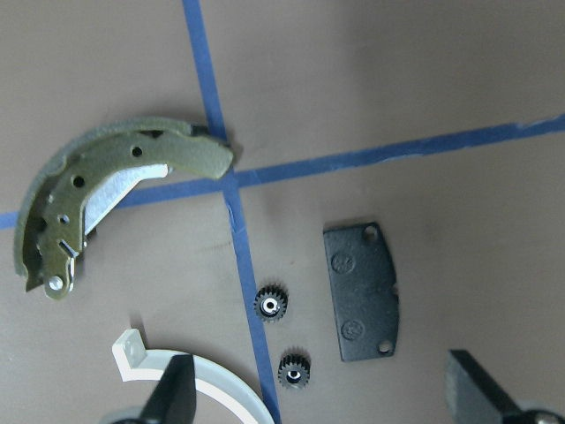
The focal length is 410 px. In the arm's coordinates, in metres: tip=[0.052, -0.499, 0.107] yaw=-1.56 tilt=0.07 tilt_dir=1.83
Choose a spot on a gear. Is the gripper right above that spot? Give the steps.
Gear: at (293, 367)
Spot straight below the gripper: (316, 279)
Gap right in the image ≈ -0.016 m
Gap up in the image ≈ -0.058 m
Image right, in the arm's axes = (cos(yaw), sin(yaw)) = (cos(-1.56), sin(-1.56)) = (0.011, -1.000)
Image up, in the arm's axes = (-sin(yaw), cos(yaw)) = (1.000, 0.011)
Move = gap right · image right + gap up · image up = -0.016 · (0.011, -1.000) + (-0.058) · (1.000, 0.011) = (-0.058, 0.015) m
Goal = tip + move = (0.052, -0.499) + (-0.058, 0.015) = (-0.006, -0.484) m
Length of the move = √((-0.058)² + 0.015²) = 0.060 m
Lined up (within 0.02 m)? 0.060 ≥ 0.02, so no
